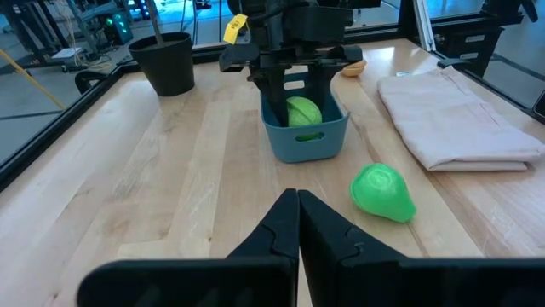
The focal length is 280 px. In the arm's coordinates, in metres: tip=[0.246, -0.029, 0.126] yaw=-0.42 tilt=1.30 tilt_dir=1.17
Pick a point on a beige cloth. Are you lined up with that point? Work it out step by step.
Beige cloth: pixel (458, 136)
Going straight down, the gripper lands: below the picture
Error right in the picture ~ 0.202 m
Error up in the picture ~ 0.203 m
Picture right, in the arm's axes = (cos(yaw), sin(yaw)) = (cos(-0.42), sin(-0.42)) = (0.913, -0.408)
Picture up, in the arm's axes = (-sin(yaw), cos(yaw)) = (0.408, 0.913)
Move = error right * picture right + error up * picture up = 0.202 * (0.913, -0.408) + 0.203 * (0.408, 0.913) = (0.267, 0.103) m
New position = tip + move = (0.246, -0.029) + (0.267, 0.103) = (0.513, 0.074) m
Distance to move = sqrt(0.267**2 + 0.103**2) = 0.286 m
Lined up (within 0.02 m)? 0.286 >= 0.02, so no
